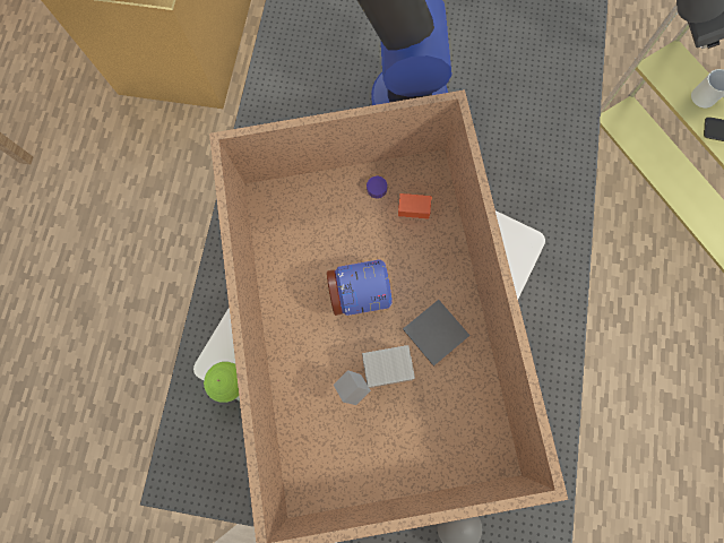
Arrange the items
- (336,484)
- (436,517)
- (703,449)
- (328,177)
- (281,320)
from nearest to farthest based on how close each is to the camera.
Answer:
1. (436,517)
2. (336,484)
3. (281,320)
4. (328,177)
5. (703,449)

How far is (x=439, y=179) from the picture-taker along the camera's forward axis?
980 mm

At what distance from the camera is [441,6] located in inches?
33.04

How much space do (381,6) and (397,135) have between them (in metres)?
0.233

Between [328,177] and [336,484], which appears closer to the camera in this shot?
[336,484]

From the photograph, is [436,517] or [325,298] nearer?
[436,517]

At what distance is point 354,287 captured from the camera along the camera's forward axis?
85.1 cm

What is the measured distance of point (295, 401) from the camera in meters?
0.889

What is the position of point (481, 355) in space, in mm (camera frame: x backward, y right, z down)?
(-899, 199, 140)

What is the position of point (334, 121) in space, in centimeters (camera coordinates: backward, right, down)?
(-83.4, -4.3, -23.2)

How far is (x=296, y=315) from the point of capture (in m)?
0.925

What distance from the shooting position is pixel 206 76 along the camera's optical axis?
187.0 cm

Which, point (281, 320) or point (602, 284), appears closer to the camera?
point (281, 320)

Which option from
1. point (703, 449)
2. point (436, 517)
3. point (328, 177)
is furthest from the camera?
point (703, 449)

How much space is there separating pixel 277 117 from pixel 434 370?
552 millimetres

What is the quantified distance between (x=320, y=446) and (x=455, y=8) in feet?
2.848

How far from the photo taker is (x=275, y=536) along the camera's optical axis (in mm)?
716

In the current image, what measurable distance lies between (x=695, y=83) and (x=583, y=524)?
142.0 cm

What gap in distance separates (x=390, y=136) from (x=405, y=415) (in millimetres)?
465

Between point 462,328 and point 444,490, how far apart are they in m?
0.257

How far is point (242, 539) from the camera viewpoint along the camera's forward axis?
4.801ft

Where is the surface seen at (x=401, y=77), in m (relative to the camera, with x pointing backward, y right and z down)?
(-0.842, 0.061, -0.303)

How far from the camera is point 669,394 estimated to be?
1771 mm
